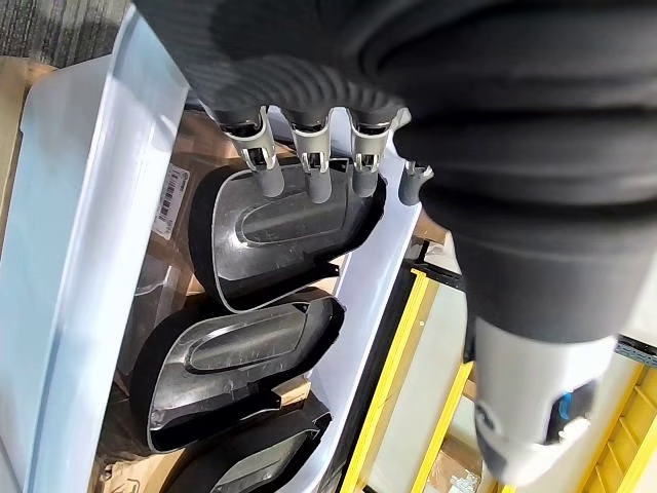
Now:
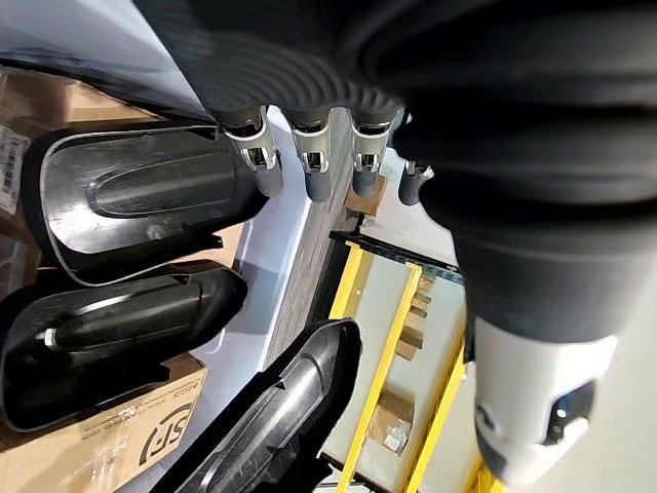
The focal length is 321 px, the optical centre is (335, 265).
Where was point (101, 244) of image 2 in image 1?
[241, 272]
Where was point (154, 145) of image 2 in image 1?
[289, 179]
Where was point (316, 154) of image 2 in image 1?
on the gripper
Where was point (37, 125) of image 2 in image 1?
[197, 161]
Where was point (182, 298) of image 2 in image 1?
[291, 324]
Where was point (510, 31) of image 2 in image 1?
on the gripper
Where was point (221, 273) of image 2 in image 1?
[325, 301]
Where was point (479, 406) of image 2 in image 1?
on the gripper
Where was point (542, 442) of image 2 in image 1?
on the gripper
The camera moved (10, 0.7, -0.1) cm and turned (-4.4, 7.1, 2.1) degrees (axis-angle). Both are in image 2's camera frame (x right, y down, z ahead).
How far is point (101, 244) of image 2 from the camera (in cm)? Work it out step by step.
In image 1: (241, 272)
Lens distortion: small
Without the rotation = (241, 272) rotated by (4.4, -7.1, -2.1) degrees = (196, 251)
Shift in x = 196 - 101 = 95 px
Pixels from centre = 196 - 335 = -139 px
Depth = (focal length * move right - pixels from centre * move ahead) / shift = (321 * 10 - (-139) * (-0.1)) / 95 = (3210 - 13.9) / 95 = 3196.1 / 95 = 33.6 cm
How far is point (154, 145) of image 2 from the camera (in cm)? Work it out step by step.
In image 1: (289, 179)
Lens distortion: small
Without the rotation = (289, 179) rotated by (4.4, -7.1, -2.1) degrees = (242, 152)
Shift in x = 242 - 154 = 88 px
Pixels from centre = 242 - 335 = -93 px
Depth = (focal length * move right - pixels from centre * move ahead) / shift = (321 * 10 - (-93) * (-0.1)) / 88 = (3210 - 9.3) / 88 = 3200.7 / 88 = 36.4 cm
